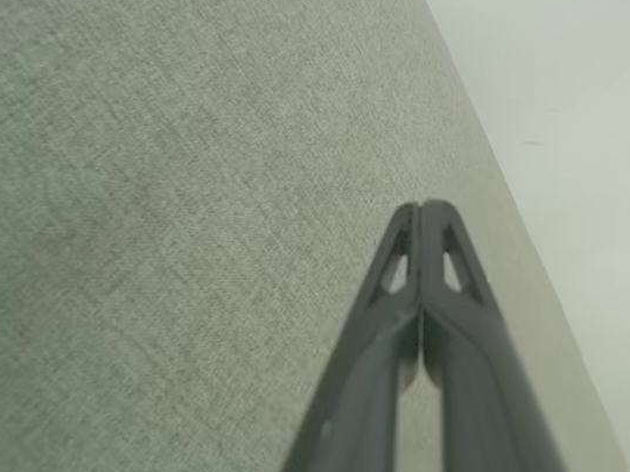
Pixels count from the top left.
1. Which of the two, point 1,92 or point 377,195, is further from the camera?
point 377,195
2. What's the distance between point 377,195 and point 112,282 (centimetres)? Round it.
15 cm
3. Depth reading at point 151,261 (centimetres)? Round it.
18 cm
